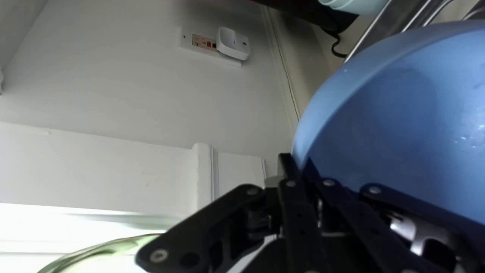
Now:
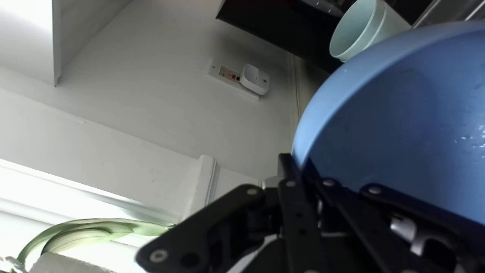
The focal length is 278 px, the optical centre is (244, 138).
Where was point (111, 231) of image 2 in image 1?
[113, 252]
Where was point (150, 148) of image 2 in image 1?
[135, 148]
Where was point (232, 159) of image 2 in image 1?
[227, 140]
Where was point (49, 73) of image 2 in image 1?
out of view
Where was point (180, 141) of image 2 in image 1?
[166, 131]
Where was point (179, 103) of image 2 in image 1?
[155, 87]
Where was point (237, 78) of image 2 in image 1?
[213, 45]
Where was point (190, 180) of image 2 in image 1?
[188, 175]
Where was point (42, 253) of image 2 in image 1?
out of view
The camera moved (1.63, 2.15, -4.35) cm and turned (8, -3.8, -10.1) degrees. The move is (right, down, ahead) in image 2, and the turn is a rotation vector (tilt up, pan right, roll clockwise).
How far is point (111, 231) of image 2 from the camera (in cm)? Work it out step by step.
In image 1: (113, 252)
Lens distortion: small
With the camera's turn undone = (113, 252) rotated by (-8, 3.8, 10.1) degrees = (106, 271)
Parallax in y = 271 − 231 = 40 px
Pixels from centre = 271 − 138 = 133 px
Depth = (focal length × move down − pixels from centre × move ahead) / parallax = (278 × 2.15 − 133 × (-4.35)) / 40 = (597.7 − (-578.55)) / 40 = 1176.25 / 40 = 29.4 cm
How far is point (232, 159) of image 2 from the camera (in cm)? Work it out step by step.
In image 1: (227, 140)
Lens distortion: small
With the camera's turn undone = (227, 140) rotated by (-8, 3.8, 10.1) degrees = (242, 177)
Parallax in y = 177 − 159 = 18 px
Pixels from centre = 177 − 138 = 39 px
Depth = (focal length × move down − pixels from centre × move ahead) / parallax = (278 × 2.15 − 39 × (-4.35)) / 18 = (597.7 − (-169.65)) / 18 = 767.35 / 18 = 42.6 cm
